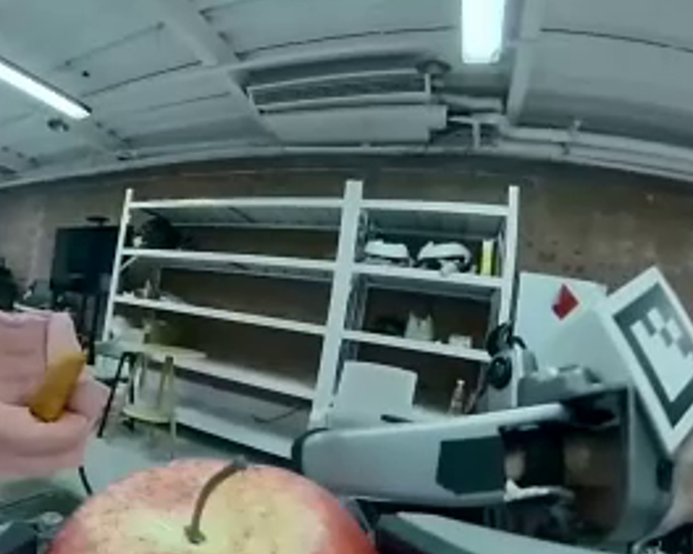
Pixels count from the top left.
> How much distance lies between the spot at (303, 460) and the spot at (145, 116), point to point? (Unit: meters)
4.48
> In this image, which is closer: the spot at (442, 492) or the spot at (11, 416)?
spot at (442, 492)
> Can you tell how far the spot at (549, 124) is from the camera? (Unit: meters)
3.36
